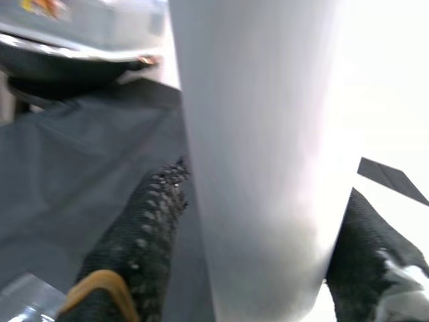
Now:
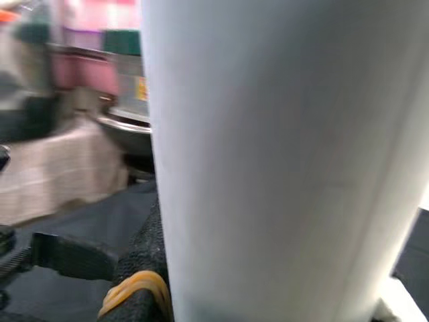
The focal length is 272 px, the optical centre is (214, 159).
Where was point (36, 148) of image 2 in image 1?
out of view
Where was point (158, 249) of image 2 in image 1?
on the gripper
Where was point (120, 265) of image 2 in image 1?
on the gripper
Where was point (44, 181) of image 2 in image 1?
out of view
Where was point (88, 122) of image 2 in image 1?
out of view
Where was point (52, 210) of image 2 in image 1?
out of view
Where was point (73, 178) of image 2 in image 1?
out of view
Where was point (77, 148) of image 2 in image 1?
out of view
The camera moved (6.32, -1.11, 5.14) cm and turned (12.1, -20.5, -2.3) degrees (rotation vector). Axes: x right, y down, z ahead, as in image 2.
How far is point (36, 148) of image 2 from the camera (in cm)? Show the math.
Same point in image 1: out of view, so can't triangulate
Estimated depth ≈ 66.2 cm
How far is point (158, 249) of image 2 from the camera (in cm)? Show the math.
Same point in image 1: it moves with the camera, so can't triangulate
Estimated depth ≈ 6.9 cm
